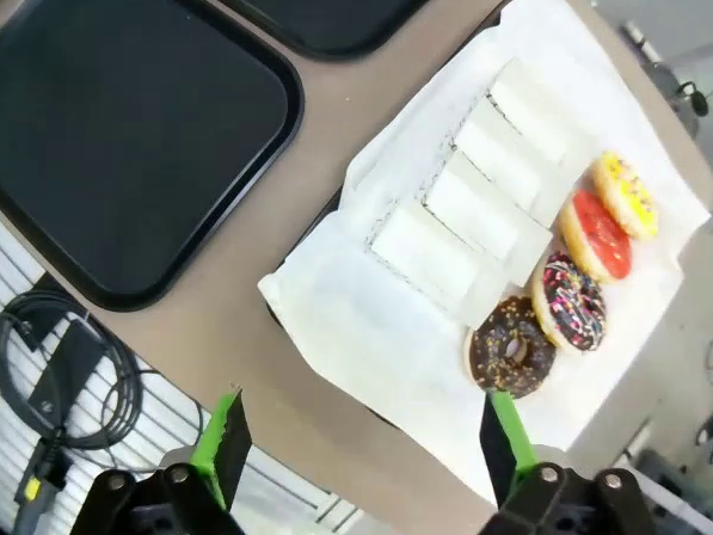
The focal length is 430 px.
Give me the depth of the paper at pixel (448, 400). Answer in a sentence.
The paper at pixel (448, 400) appears at a camera distance of 36.8 centimetres.
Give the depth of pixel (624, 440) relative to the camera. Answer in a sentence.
From the viewpoint of this photo, pixel (624, 440) is 43.2 centimetres away.
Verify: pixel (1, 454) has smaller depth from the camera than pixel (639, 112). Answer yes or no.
no
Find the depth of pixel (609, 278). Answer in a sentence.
The estimated depth of pixel (609, 278) from the camera is 33.2 centimetres.
